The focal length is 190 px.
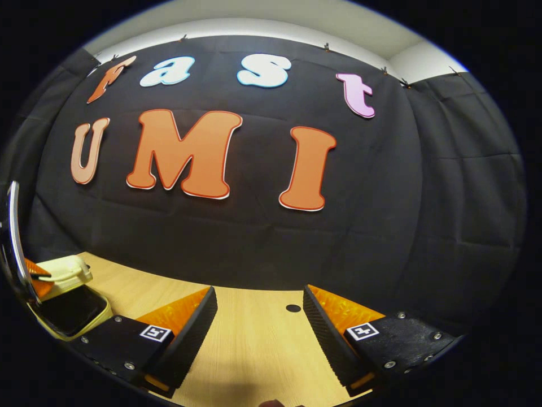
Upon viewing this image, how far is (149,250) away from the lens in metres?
0.49

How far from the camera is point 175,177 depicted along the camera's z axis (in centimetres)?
45.9

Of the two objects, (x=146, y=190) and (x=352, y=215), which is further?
(x=352, y=215)

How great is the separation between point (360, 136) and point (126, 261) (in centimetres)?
99.9

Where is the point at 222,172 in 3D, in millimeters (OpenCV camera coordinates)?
(-134, -99, 481)

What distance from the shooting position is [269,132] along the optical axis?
1.641 ft

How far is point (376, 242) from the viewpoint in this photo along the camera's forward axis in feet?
1.94

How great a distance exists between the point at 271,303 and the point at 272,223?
300 millimetres

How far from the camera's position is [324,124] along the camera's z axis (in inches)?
20.63

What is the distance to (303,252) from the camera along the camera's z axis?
0.56m

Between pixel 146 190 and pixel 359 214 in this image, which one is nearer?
pixel 146 190

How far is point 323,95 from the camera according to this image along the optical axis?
0.51 meters

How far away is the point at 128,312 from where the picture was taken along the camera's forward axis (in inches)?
11.02

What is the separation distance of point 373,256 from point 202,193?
661mm

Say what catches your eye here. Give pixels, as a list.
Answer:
- tabletop (255,350)
- open suitcase (69,310)

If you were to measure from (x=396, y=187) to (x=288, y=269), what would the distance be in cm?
53.4

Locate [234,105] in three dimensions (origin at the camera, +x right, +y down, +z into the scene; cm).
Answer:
(-10.4, -34.1, 47.4)
